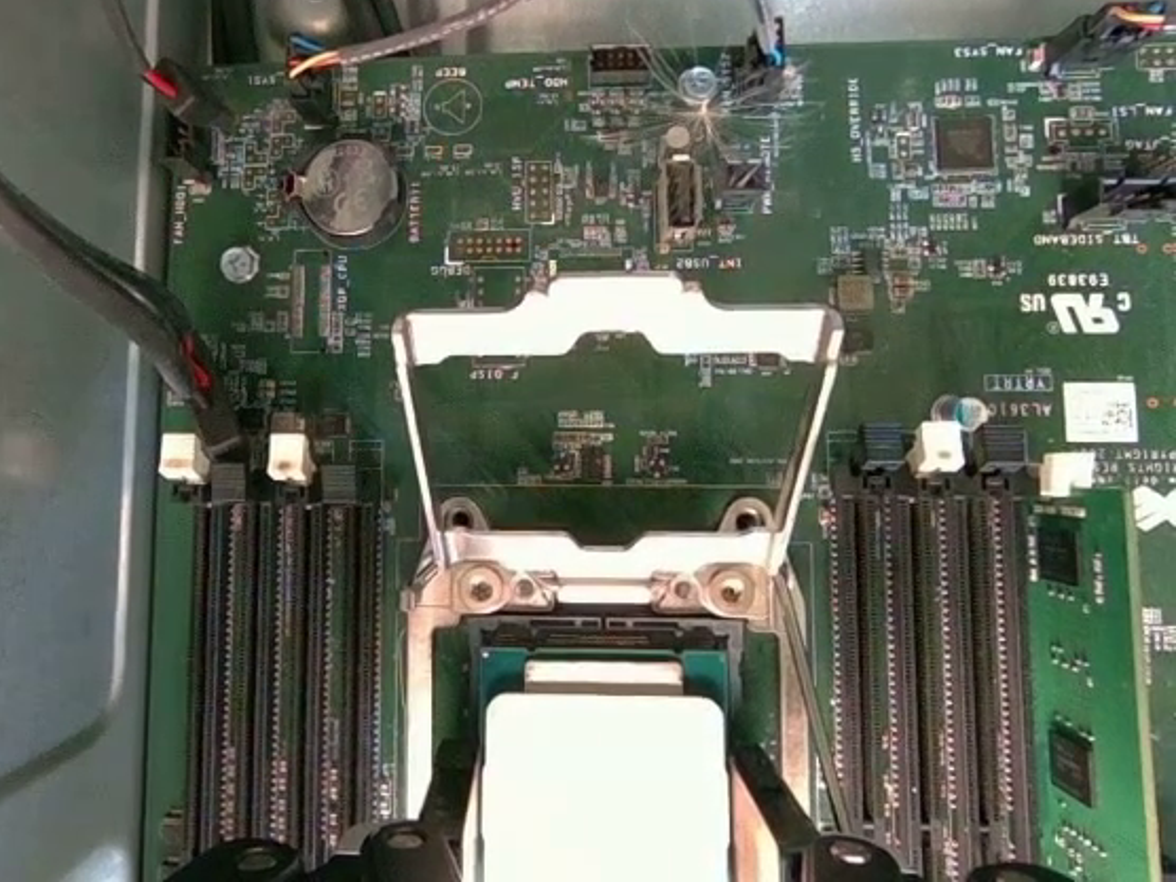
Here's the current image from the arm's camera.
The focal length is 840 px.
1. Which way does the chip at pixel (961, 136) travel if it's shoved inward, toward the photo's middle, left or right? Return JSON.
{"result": "left"}
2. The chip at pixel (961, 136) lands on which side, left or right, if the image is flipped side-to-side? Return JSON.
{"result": "left"}
